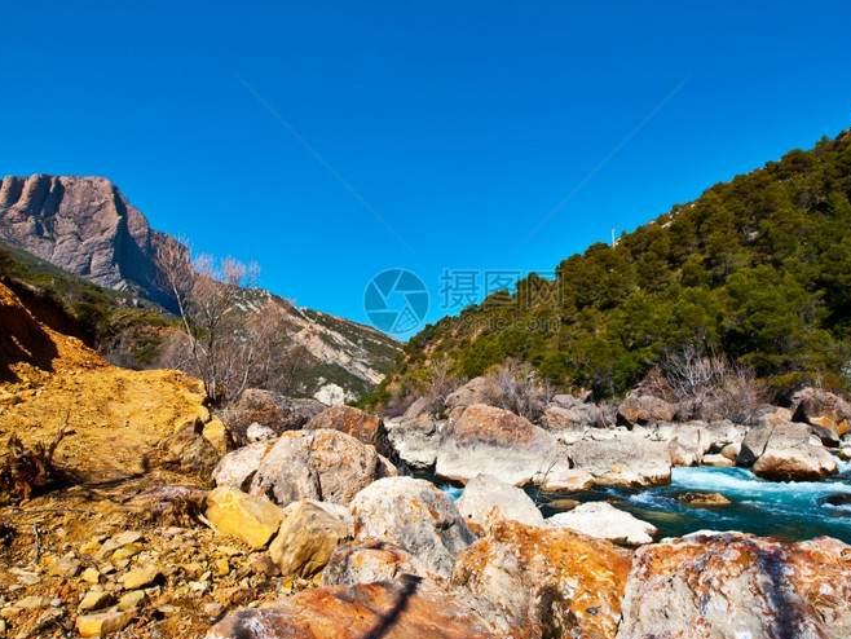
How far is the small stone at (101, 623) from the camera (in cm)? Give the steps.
Edge pixels: (76, 625), (134, 616)
Physical size ≈ 40.8 cm
Size in pixels = √((134 − 76)² + (625 − 616)²) = 59 px
Focal length ≈ 470 px
Distance from the camera = focal length × physical size / size in pixels = 470 × 40.8 / 59 = 325.0 cm
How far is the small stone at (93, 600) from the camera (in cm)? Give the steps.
Edge pixels: (79, 603), (112, 598)
Physical size ≈ 24.6 cm
Size in pixels = √((112 − 79)² + (603 − 598)²) = 33 px
Distance from the camera = focal length × physical size / size in pixels = 470 × 24.6 / 33 = 350.4 cm
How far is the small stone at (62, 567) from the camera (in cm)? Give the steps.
Edge pixels: (47, 565), (80, 569)
Physical size ≈ 26.6 cm
Size in pixels = √((80 − 47)² + (569 − 565)²) = 33 px
Distance from the camera = focal length × physical size / size in pixels = 470 × 26.6 / 33 = 378.8 cm
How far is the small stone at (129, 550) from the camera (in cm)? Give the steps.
Edge pixels: (111, 558), (143, 545)
Physical size ≈ 30.2 cm
Size in pixels = √((143 − 111)² + (558 − 545)²) = 35 px
Distance from the camera = focal length × physical size / size in pixels = 470 × 30.2 / 35 = 405.5 cm
